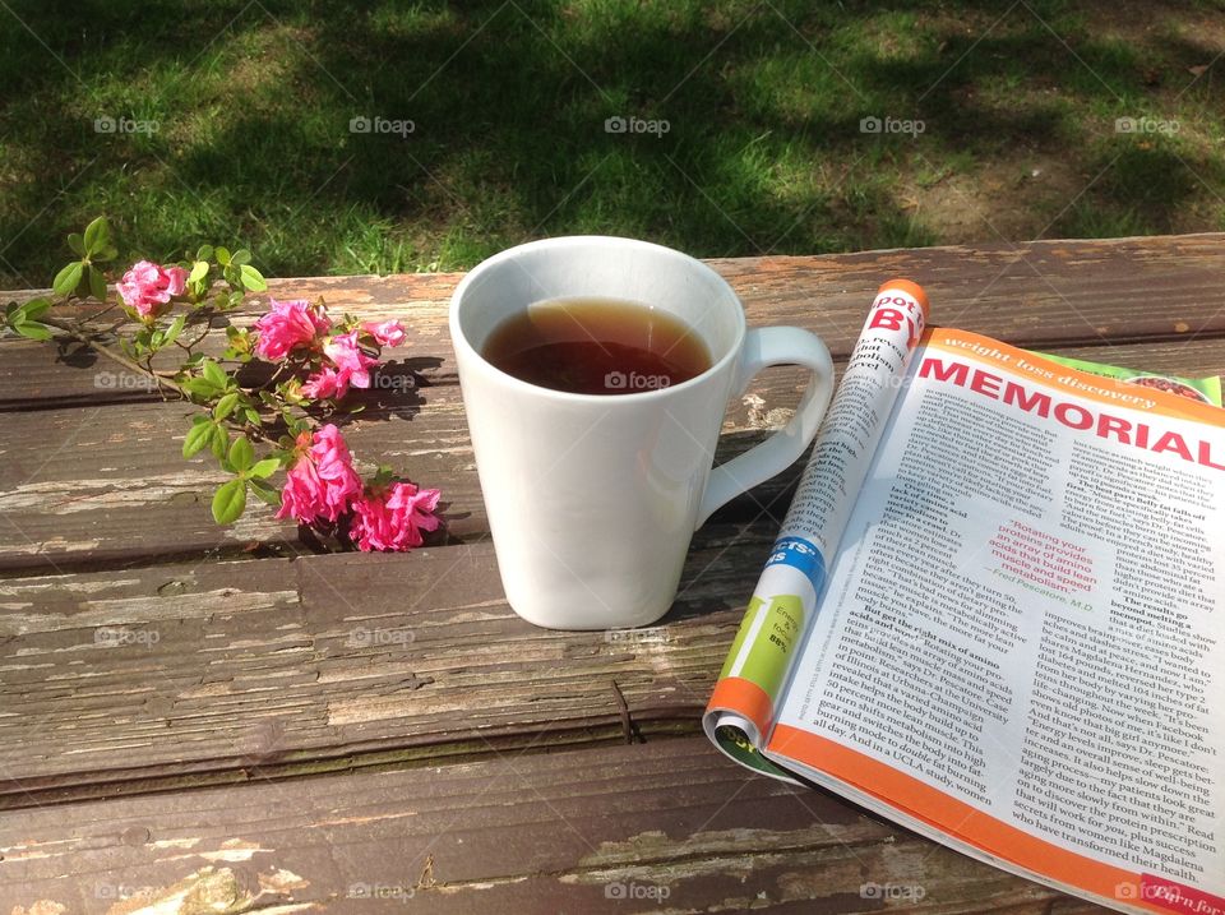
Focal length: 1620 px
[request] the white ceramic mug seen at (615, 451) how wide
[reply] The white ceramic mug seen at (615, 451): about 4.2 inches.
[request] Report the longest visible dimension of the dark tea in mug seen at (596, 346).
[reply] I'd say 2.9 inches.
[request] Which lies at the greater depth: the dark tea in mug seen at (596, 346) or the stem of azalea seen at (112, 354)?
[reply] the stem of azalea
